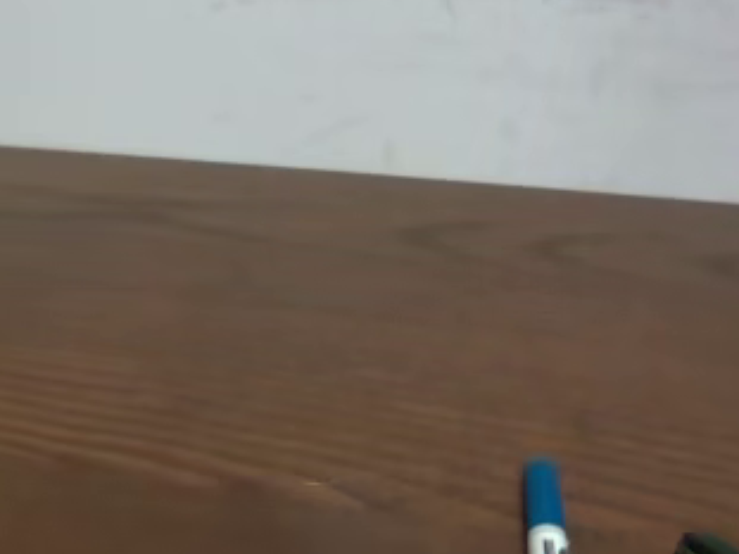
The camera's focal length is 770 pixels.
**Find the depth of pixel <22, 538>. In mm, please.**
299

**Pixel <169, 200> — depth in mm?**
583

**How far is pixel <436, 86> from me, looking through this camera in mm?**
595

